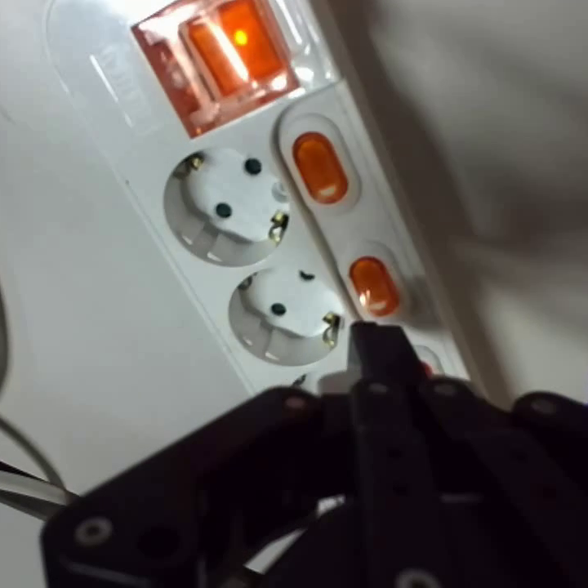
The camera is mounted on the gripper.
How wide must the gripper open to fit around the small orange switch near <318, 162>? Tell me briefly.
Approximately 1.2 cm.

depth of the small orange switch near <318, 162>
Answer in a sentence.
The depth is 17.2 cm.

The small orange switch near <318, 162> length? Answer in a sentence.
It's 2.2 cm long.

